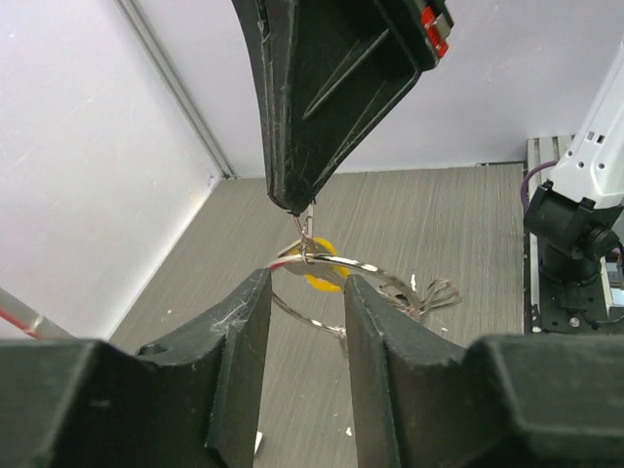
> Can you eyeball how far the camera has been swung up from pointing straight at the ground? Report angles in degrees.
49
